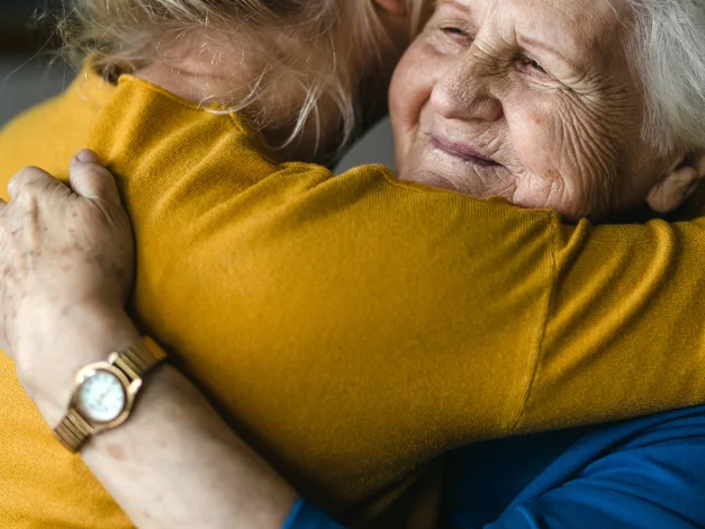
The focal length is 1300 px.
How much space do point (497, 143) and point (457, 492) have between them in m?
0.29

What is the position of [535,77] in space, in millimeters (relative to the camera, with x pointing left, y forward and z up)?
(-151, 1059, 154)

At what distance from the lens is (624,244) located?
2.92ft

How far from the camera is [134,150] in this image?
0.89 m

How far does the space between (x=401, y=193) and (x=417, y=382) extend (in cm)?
12

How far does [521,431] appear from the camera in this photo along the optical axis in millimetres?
859

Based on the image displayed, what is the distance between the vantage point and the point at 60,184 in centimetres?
90

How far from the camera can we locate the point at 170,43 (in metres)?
1.03

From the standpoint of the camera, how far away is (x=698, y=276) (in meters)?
0.90

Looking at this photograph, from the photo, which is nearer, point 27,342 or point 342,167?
point 27,342

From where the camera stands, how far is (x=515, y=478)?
105 centimetres

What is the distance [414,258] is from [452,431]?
12 cm

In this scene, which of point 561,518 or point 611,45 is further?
point 611,45

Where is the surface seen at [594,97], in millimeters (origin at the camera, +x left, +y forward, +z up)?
(-199, 1062, 138)

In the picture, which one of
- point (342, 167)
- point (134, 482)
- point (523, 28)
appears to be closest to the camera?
point (134, 482)

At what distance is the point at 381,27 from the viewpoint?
3.68 ft

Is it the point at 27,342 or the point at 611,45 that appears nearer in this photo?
the point at 27,342

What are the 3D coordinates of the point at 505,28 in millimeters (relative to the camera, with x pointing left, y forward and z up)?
(-124, 1044, 191)

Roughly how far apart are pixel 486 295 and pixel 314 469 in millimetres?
165

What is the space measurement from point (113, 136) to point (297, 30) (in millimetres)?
222

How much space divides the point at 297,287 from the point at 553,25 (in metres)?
0.36

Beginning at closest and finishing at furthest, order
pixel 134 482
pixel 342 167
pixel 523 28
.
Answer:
1. pixel 134 482
2. pixel 523 28
3. pixel 342 167

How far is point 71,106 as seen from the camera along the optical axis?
3.37 ft
